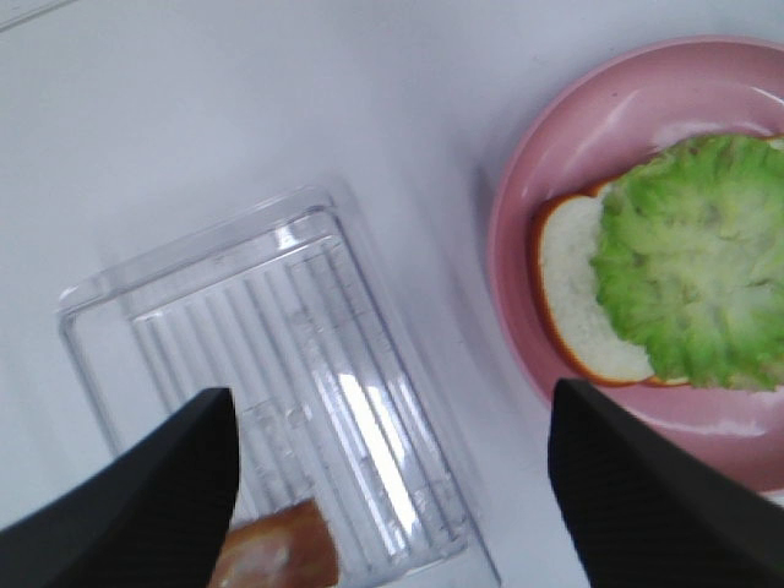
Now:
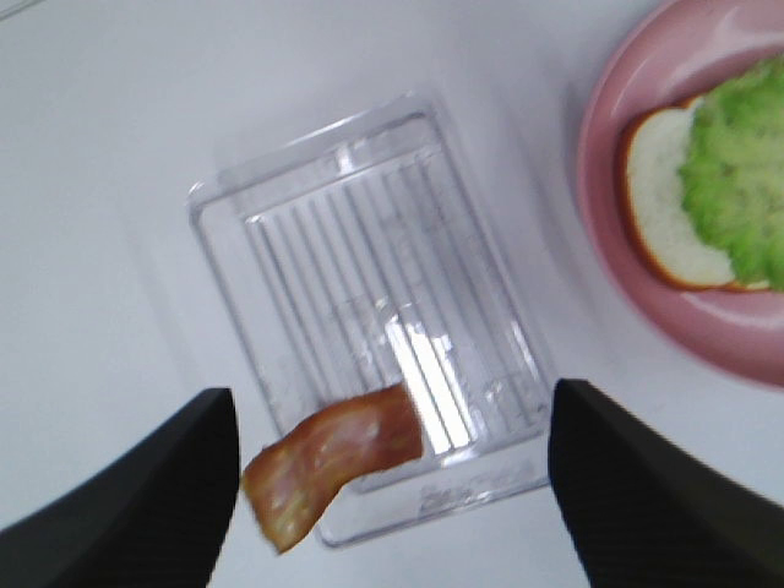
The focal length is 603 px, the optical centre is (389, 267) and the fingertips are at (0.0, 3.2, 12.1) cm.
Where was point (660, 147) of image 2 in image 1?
[572, 236]
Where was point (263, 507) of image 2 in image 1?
out of view
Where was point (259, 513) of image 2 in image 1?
out of view
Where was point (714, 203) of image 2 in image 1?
[628, 295]
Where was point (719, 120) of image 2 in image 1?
[629, 208]
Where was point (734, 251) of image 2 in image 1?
[651, 346]
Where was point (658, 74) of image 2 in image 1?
[565, 156]
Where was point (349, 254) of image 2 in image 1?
[252, 354]
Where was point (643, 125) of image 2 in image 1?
[554, 212]
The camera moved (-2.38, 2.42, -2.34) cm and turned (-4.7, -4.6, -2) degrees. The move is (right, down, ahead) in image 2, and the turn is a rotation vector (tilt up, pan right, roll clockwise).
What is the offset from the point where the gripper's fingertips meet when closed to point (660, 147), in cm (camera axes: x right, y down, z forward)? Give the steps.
Match in image 1: (572, 236)
Lens distortion: small
Without the rotation = (572, 236) rotated by (4.7, 4.6, 2) degrees = (630, 192)
Parallax in y = 192 - 147 = 45 px
Pixels from centre = 192 - 267 = -75 px
Depth = (focal length * move down - pixels from centre * move ahead) / parallax = (603 * 2.42 - (-75) * (-2.34)) / 45 = (1459.26 - 175.5) / 45 = 1283.76 / 45 = 28.5 cm
Right of the camera ~ 12.6 cm
Down from the camera ~ -5.6 cm
From the fingertips = (right, down, depth) - fingertips = (12.6, -5.6, 28.5) - (0.0, 3.2, 12.1) = (12.6, -8.8, 16.4) cm
Is that point where the fingertips would close? no
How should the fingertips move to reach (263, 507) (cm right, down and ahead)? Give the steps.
Match in image 1: out of view, so can't triangulate
Depth by eye ~ 26.5 cm
Right of the camera ~ -5.5 cm
Down from the camera ~ 10.4 cm
From the fingertips = (right, down, depth) - fingertips = (-5.5, 10.4, 26.5) - (0.0, 3.2, 12.1) = (-5.5, 7.2, 14.4) cm
Is that point where the fingertips would close? no
